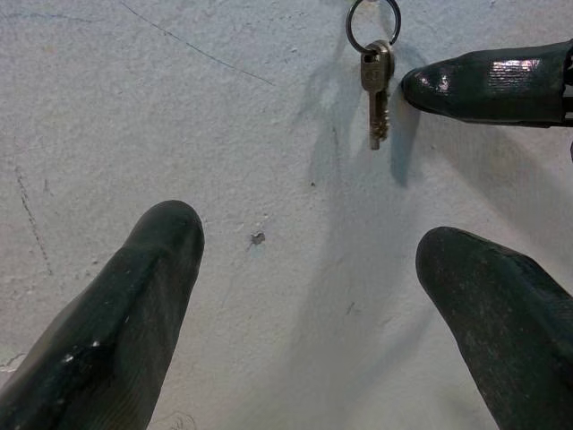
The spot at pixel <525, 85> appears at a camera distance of 6.0in.
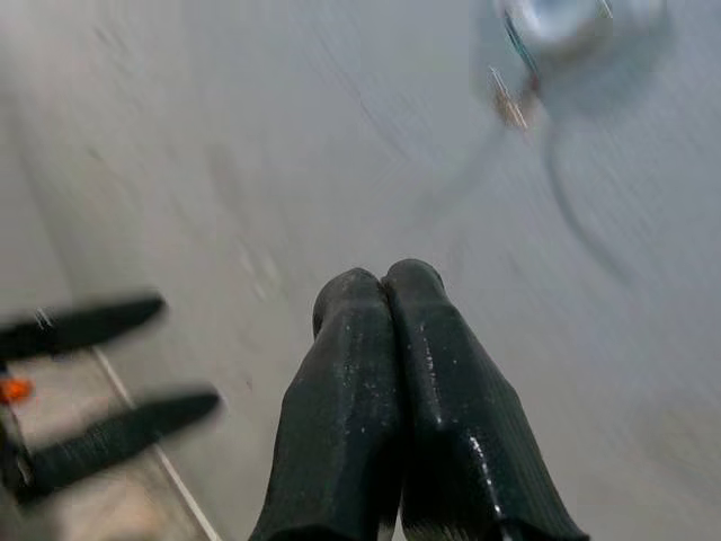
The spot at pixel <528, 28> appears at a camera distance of 5.4in.
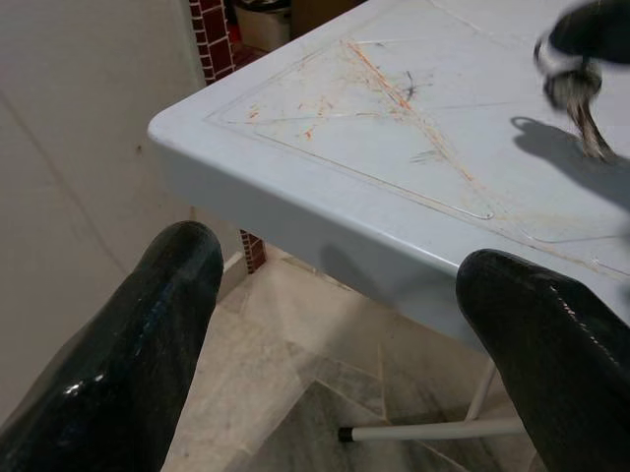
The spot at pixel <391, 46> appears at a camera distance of 12.9in.
